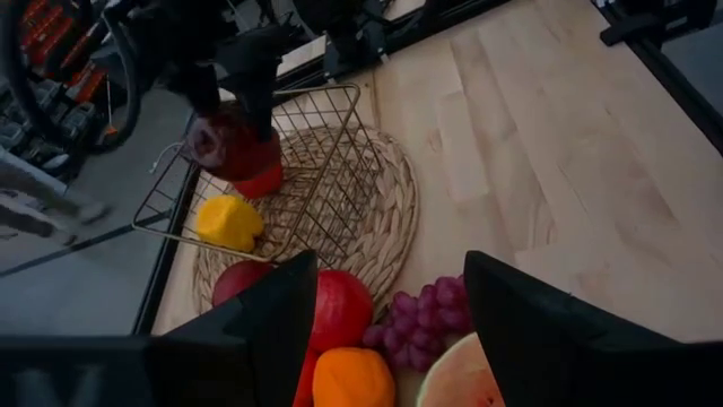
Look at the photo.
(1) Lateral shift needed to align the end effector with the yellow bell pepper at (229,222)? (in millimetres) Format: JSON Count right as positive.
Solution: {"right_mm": -186}
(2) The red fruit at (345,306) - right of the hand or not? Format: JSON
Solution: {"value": false}
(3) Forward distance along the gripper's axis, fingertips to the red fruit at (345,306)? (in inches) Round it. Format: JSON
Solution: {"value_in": 8}
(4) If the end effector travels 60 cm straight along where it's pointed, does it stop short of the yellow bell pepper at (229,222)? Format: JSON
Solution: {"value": false}
